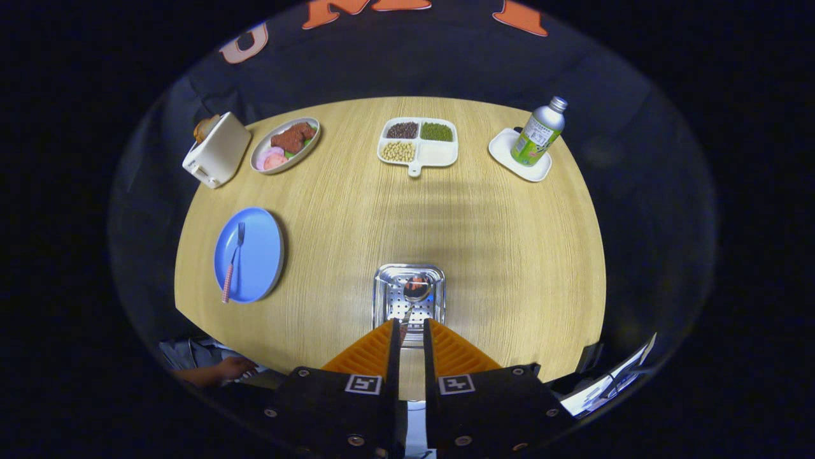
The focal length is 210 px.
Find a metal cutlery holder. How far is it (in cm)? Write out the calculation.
Location: (388, 300)
Endpoints: (372, 305), (444, 307)
Apparent size = sqrt((444 - 372)**2 + (307 - 305)**2) = 72 px
True size ~ 10.8 cm
Distance = focal length * true size / apparent size = 210 * 10.8 / 72 = 31.5 cm
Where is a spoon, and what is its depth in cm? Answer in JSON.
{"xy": [416, 290], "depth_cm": 30.0}
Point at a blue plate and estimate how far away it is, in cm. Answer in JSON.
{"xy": [258, 268], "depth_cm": 32.1}
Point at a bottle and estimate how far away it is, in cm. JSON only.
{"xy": [538, 132], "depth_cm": 27.0}
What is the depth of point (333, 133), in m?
0.425
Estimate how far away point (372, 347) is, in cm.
10.1
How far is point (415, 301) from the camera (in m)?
0.299
